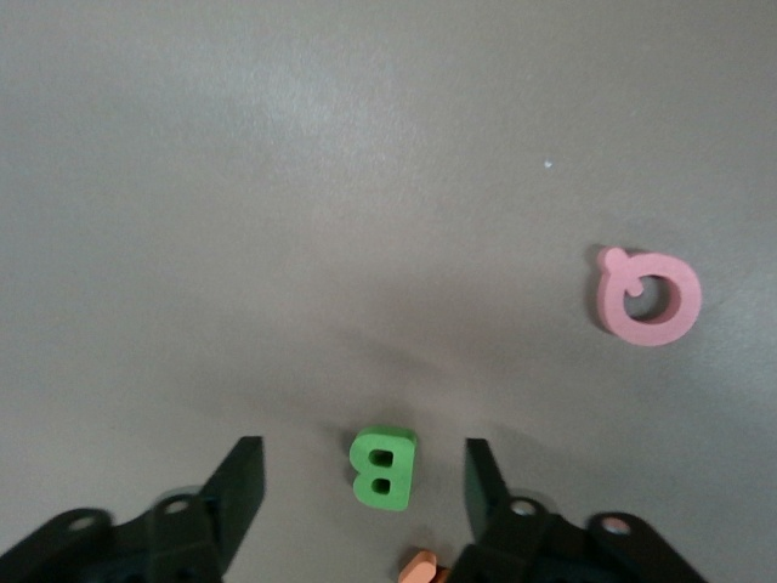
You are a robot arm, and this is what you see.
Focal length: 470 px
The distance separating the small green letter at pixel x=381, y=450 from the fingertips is 1 in.
